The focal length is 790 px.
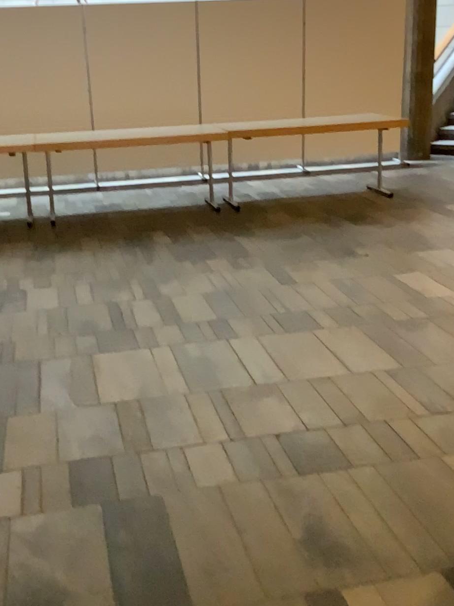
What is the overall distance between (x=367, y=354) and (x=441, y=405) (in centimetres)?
62

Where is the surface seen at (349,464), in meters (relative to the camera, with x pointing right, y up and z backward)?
(0.44, -0.58, -2.88)

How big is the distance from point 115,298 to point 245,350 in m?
1.18

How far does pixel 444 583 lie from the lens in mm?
2264

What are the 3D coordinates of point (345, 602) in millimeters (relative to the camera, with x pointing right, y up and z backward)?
(321, -815, -2190)

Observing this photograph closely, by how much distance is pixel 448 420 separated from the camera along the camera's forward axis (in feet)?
10.5

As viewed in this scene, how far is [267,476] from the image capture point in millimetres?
2823

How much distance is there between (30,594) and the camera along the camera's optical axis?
2.25 m

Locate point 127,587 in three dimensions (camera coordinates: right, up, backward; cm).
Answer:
(-29, -81, -227)

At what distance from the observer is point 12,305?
4714 mm

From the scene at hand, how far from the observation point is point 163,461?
2937mm

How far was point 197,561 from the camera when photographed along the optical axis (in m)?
2.38

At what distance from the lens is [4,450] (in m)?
3.04

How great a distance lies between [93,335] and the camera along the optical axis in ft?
13.9
